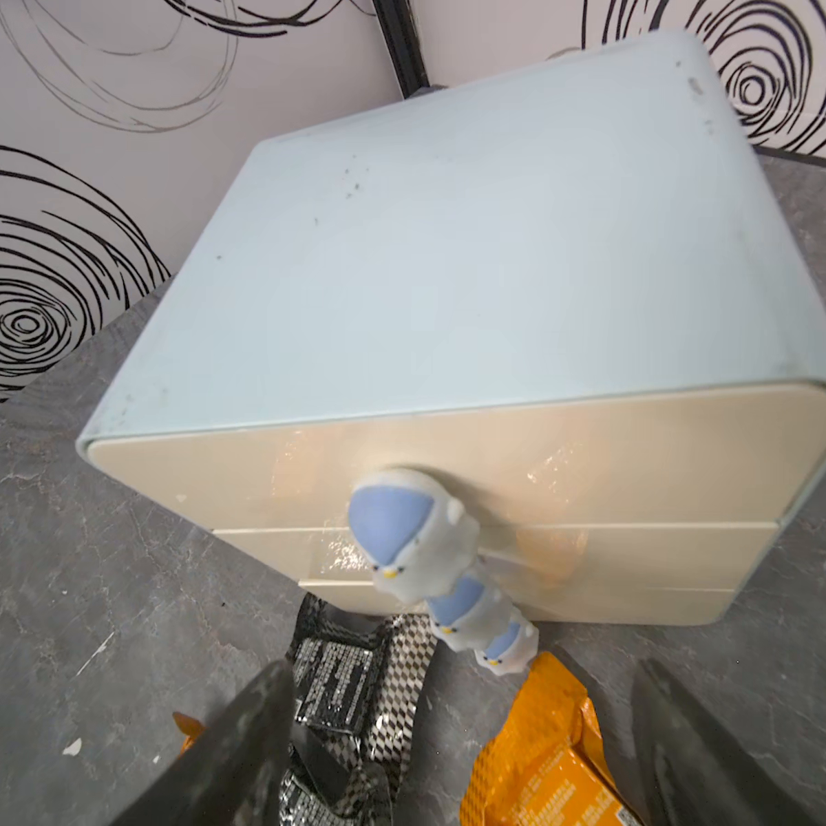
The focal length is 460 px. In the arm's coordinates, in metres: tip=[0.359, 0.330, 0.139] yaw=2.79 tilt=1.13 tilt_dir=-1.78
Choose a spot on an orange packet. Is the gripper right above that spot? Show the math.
Orange packet: pixel (539, 781)
Spot straight below the gripper: (545, 728)
Error right in the picture ≈ -0.004 m
Error up in the picture ≈ -0.016 m
Picture right, in the arm's axes = (cos(yaw), sin(yaw)) = (cos(2.79), sin(2.79)) = (-0.939, 0.344)
Picture up, in the arm's axes = (-sin(yaw), cos(yaw)) = (-0.344, -0.939)
Move = error right · picture right + error up · picture up = -0.004 · (-0.939, 0.344) + (-0.016) · (-0.344, -0.939) = (0.009, 0.014) m
New position = tip + move = (0.359, 0.330) + (0.009, 0.014) = (0.368, 0.344) m
Length of the move = √(0.009² + 0.014²) = 0.017 m
Lined up (within 0.02 m)? 0.017 < 0.02, so yes
